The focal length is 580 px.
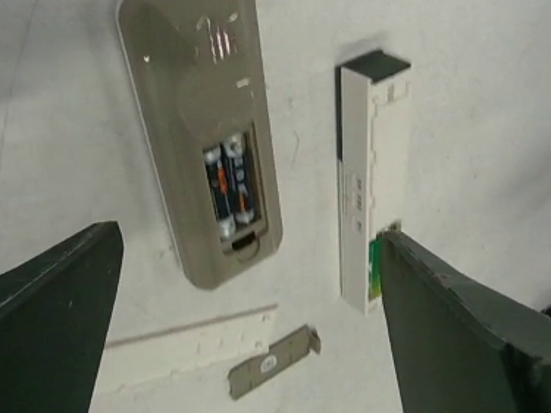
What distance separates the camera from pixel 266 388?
349 mm

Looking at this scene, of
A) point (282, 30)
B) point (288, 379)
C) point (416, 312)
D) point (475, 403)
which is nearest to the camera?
point (475, 403)

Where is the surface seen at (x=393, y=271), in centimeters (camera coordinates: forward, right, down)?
(13.6, 2.7, 1.5)

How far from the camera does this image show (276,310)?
0.318m

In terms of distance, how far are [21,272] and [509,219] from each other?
41.3 cm

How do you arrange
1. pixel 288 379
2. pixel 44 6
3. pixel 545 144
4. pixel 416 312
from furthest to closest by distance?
1. pixel 545 144
2. pixel 288 379
3. pixel 44 6
4. pixel 416 312

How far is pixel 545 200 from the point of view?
478mm

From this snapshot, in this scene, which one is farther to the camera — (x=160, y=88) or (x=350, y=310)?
(x=350, y=310)

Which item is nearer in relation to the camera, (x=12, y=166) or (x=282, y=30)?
(x=12, y=166)

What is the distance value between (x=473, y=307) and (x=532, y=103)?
341 millimetres

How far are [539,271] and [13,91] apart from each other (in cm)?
50.3

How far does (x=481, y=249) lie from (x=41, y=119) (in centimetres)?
35.1

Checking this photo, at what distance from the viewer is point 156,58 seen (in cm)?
18.6

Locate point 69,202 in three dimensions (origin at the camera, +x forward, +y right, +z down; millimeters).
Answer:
(210, -75, -2)

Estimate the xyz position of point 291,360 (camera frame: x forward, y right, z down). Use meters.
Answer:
(0.349, 0.009, 0.091)

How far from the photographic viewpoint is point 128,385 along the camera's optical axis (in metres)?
0.273

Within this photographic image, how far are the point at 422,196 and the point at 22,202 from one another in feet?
0.781

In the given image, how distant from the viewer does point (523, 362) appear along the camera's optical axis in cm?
7.0

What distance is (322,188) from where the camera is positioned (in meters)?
0.295

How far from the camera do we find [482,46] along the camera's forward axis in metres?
0.324

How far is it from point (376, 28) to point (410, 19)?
0.077 feet

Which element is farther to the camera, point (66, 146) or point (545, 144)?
point (545, 144)

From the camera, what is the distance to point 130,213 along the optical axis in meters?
0.229
